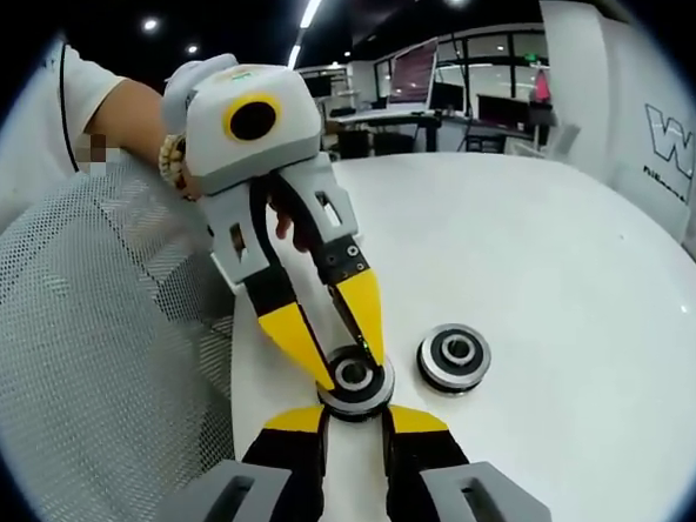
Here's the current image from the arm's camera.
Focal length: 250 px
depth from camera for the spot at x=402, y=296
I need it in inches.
7.4
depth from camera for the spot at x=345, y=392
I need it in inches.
4.4
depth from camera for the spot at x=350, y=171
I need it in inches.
19.0
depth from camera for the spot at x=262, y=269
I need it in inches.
4.7
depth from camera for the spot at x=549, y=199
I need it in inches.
13.6
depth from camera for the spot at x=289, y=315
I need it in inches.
4.4
